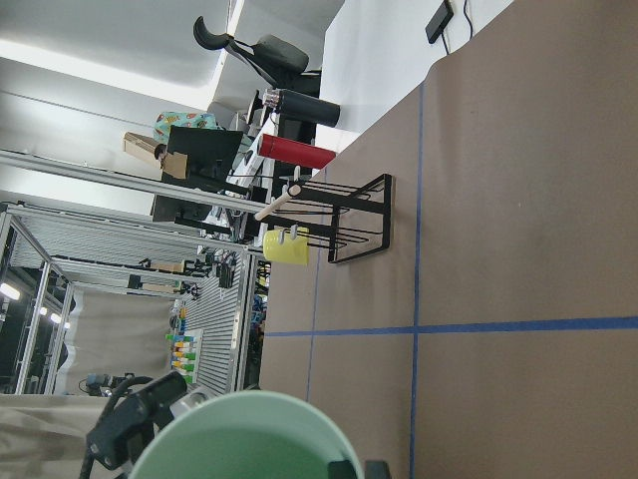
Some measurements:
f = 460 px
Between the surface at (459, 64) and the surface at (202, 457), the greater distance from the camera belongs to the surface at (459, 64).
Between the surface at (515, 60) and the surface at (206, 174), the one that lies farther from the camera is the surface at (206, 174).
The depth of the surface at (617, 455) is 36.8 cm.
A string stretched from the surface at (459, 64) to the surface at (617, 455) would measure 51.8 cm.
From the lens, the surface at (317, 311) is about 102.0 cm away.
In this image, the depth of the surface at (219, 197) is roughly 138.9 cm.
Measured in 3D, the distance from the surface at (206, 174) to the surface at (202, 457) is 217.4 cm.
